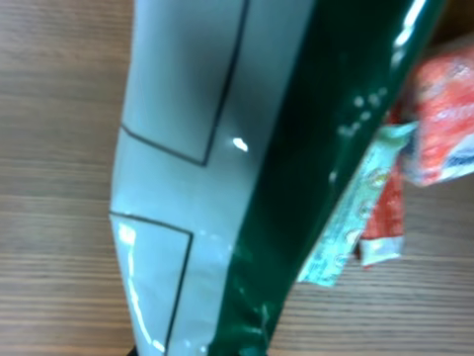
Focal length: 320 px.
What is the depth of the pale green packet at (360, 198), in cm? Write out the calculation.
Actual size ≈ 10.4 cm
Opposite edges: (314, 283), (401, 124)
Apparent size = sqrt((401 - 314)^2 + (283 - 124)^2) = 181 px
Distance from the camera = focal length * actual size / apparent size = 320 * 10.4 / 181 = 18.4 cm
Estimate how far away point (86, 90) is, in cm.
18.1
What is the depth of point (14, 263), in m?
0.228
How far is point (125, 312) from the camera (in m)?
0.251
